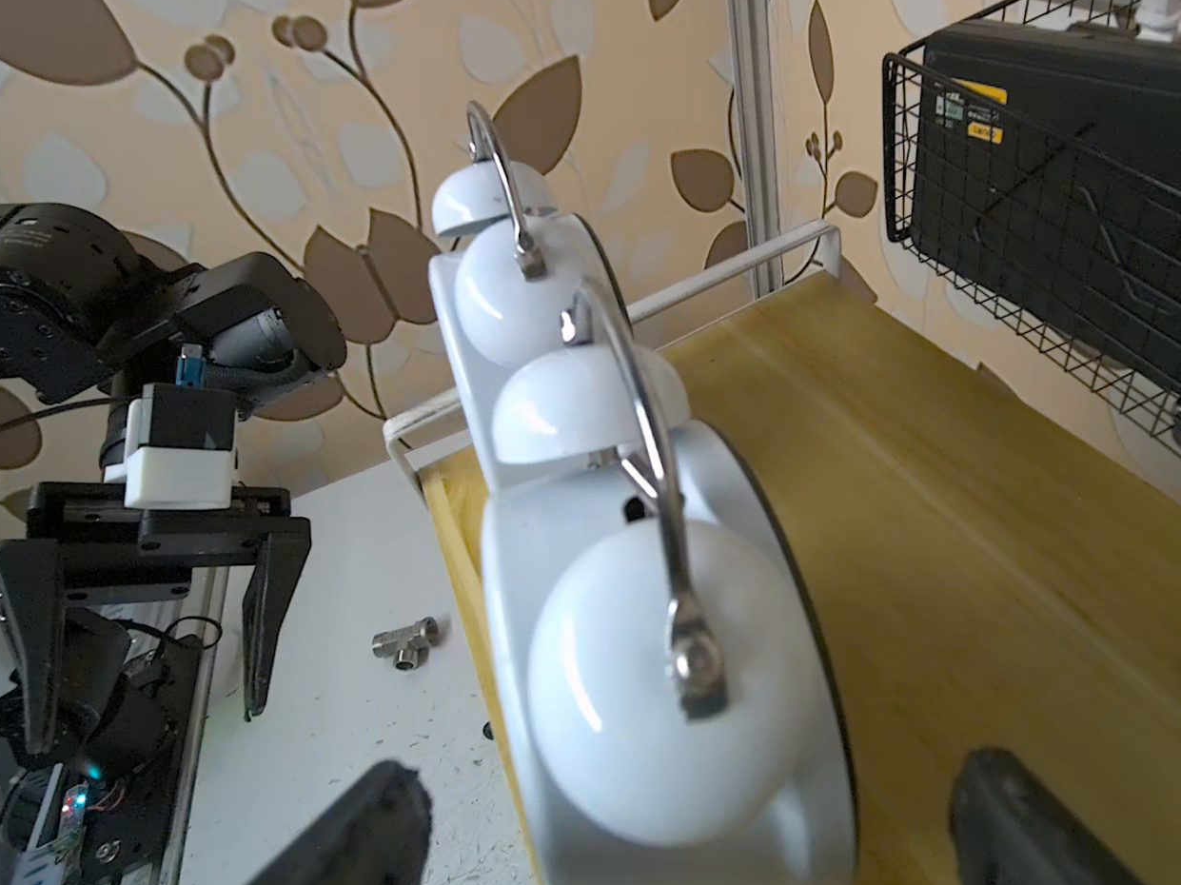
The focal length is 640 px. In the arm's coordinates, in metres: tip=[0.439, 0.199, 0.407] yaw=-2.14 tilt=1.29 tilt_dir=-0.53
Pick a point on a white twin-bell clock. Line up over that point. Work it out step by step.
White twin-bell clock: at (659, 666)
Where the gripper would land: (682, 799)
Gap right in the image ~ 0.001 m
Gap up in the image ~ 0.006 m
Image right, in the arm's axes = (cos(yaw), sin(yaw)) = (cos(-2.14), sin(-2.14)) = (-0.539, -0.842)
Image up, in the arm's axes = (-sin(yaw), cos(yaw)) = (0.842, -0.539)
Move = gap right * image right + gap up * image up = 0.001 * (-0.539, -0.842) + 0.006 * (0.842, -0.539) = (0.005, -0.004) m
Target = tip + move = (0.439, 0.199) + (0.005, -0.004) = (0.444, 0.195) m
Distance to move = sqrt(0.005**2 + (-0.004)**2) = 0.006 m
Lined up to begin with (within 0.02 m)? 0.006 < 0.02, so yes
